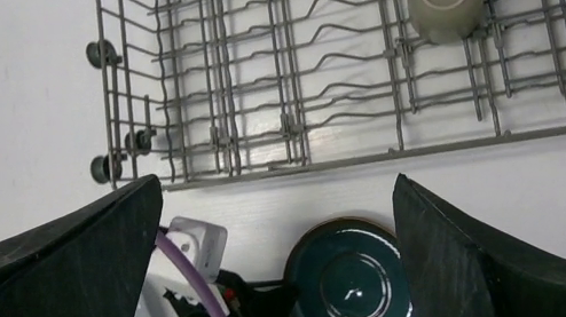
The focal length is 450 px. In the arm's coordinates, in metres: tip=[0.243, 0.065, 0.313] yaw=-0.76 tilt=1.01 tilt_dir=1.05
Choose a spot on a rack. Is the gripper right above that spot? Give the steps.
Rack: pixel (298, 69)
Where the gripper would land: (402, 179)
Gap right in the image ≈ -0.105 m
Gap up in the image ≈ 0.116 m
Image right, in the arm's axes = (cos(yaw), sin(yaw)) = (cos(-0.76), sin(-0.76)) = (0.725, -0.689)
Image up, in the arm's axes = (-sin(yaw), cos(yaw)) = (0.689, 0.725)
Move = gap right × image right + gap up × image up = -0.105 × (0.725, -0.689) + 0.116 × (0.689, 0.725) = (0.004, 0.156) m
Target = tip + move = (0.243, 0.065) + (0.004, 0.156) = (0.247, 0.221) m
Distance to move = √(0.004² + 0.156²) = 0.156 m
Lined up (within 0.02 m)? 0.156 ≥ 0.02, so no
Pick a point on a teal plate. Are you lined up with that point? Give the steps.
Teal plate: pixel (352, 312)
Where the gripper would land: (402, 179)
Gap right in the image ≈ -0.049 m
Gap up in the image ≈ -0.128 m
Image right, in the arm's axes = (cos(yaw), sin(yaw)) = (cos(-0.76), sin(-0.76)) = (0.725, -0.689)
Image up, in the arm's axes = (-sin(yaw), cos(yaw)) = (0.689, 0.725)
Move = gap right × image right + gap up × image up = -0.049 × (0.725, -0.689) + (-0.128) × (0.689, 0.725) = (-0.124, -0.059) m
Target = tip + move = (0.243, 0.065) + (-0.124, -0.059) = (0.119, 0.006) m
Distance to move = √((-0.124)² + (-0.059)²) = 0.137 m
Lined up (within 0.02 m)? 0.137 ≥ 0.02, so no
